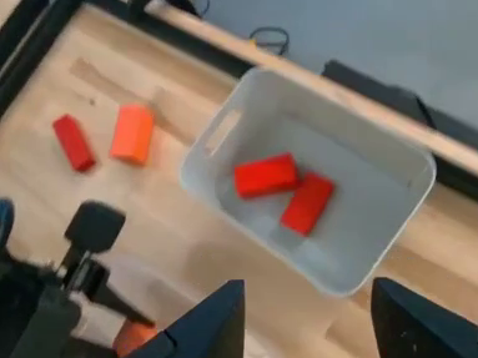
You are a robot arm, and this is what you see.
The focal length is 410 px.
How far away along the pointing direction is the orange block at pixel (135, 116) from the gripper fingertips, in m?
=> 0.378 meters.
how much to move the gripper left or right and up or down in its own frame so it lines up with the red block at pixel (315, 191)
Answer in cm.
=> Right: 2.9 centimeters, then down: 5.4 centimeters.
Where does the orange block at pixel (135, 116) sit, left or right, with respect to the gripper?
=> Left.
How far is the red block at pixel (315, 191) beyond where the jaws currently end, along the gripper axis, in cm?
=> 29.3 centimeters.
